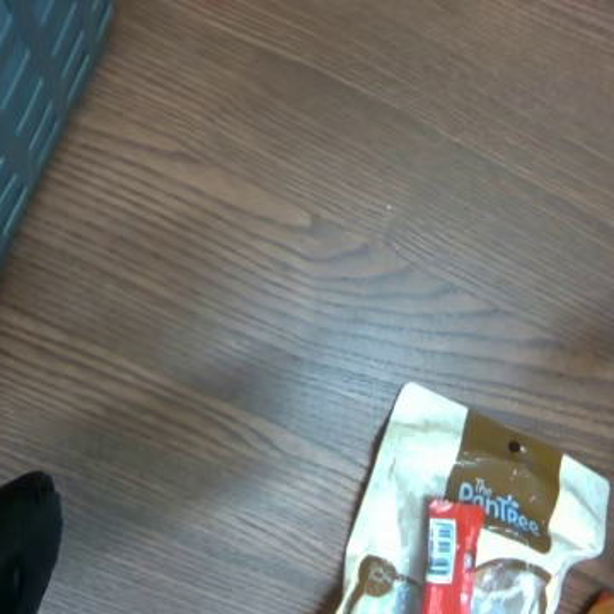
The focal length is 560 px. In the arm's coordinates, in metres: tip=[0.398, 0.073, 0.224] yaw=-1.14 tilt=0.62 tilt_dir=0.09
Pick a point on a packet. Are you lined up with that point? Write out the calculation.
Packet: pixel (452, 457)
Where the gripper would land if lowered straight down: (248, 414)
Offset right in the picture ≈ 0.117 m
Offset up in the picture ≈ -0.025 m
Picture right, in the arm's axes = (cos(yaw), sin(yaw)) = (cos(-1.14), sin(-1.14)) = (0.418, -0.909)
Picture up, in the arm's axes = (-sin(yaw), cos(yaw)) = (0.909, 0.418)
Move = offset right × picture right + offset up × picture up = 0.117 × (0.418, -0.909) + (-0.025) × (0.909, 0.418) = (0.026, -0.117) m
New position = tip + move = (0.398, 0.073) + (0.026, -0.117) = (0.424, -0.044) m
Length of the move = √(0.026² + (-0.117)²) = 0.120 m
Lined up (within 0.02 m)? 0.120 ≥ 0.02, so no
